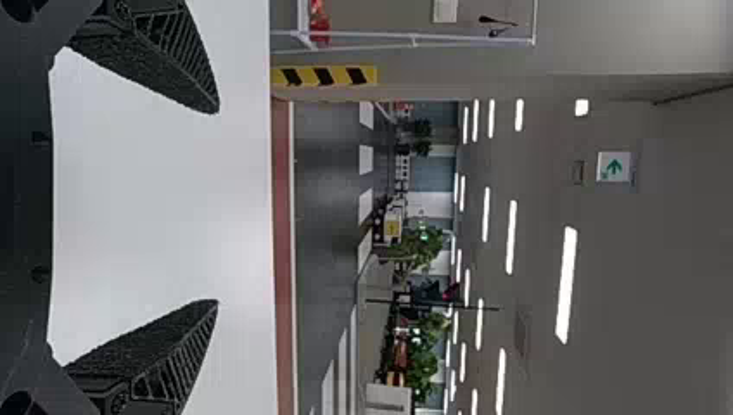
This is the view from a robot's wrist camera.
Camera distance of the surface at (412, 85)?
[A] 29.8 feet [B] 14.7 feet [C] 7.3 feet [D] 3.6 feet
[C]

Distance of the surface at (643, 384) from the lens?
[A] 17.6 feet [B] 9.1 feet
[B]

2 feet: is the surface at (210, 223) farther than that from the camera?
[A] No [B] Yes
[A]

I'm wondering how far the surface at (275, 99) is from the surface at (643, 384).
[A] 20.9 feet [B] 11.4 feet
[B]

The surface at (275, 99) is it farther from camera than the surface at (500, 44)?
[A] Yes [B] No
[A]

Tell me: the surface at (560, 118) or the surface at (137, 272), which is nearer the camera?
[A] the surface at (560, 118) [B] the surface at (137, 272)
[B]

The surface at (137, 272) to the surface at (500, 44), how far?
[A] 36.3 feet [B] 6.5 feet [C] 20.5 feet [D] 11.6 feet
[B]

